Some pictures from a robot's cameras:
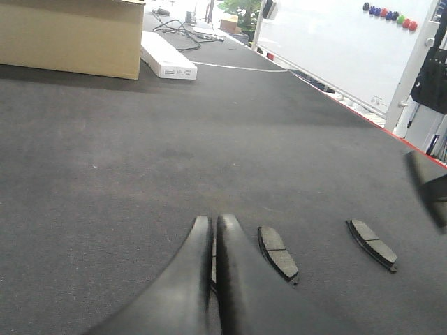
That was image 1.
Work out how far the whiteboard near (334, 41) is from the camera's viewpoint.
about 144.4 centimetres
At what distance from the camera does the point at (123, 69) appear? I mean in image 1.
about 108.8 centimetres
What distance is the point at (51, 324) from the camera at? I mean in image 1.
about 35.6 centimetres
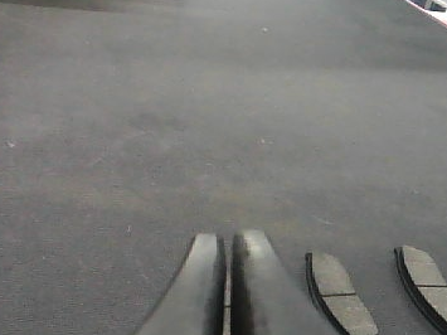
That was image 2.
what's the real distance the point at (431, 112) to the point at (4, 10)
about 65.6 centimetres
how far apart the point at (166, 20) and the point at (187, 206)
about 52.6 centimetres
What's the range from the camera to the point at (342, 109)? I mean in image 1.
about 125.1 centimetres
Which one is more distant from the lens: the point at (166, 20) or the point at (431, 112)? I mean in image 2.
the point at (166, 20)
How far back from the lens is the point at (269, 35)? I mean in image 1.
about 198.7 centimetres
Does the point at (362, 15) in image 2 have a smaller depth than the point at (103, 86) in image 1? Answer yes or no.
no
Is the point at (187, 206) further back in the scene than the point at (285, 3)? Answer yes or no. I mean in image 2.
no
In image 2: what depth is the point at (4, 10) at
about 93.7 centimetres
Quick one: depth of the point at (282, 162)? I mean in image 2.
about 68.9 centimetres
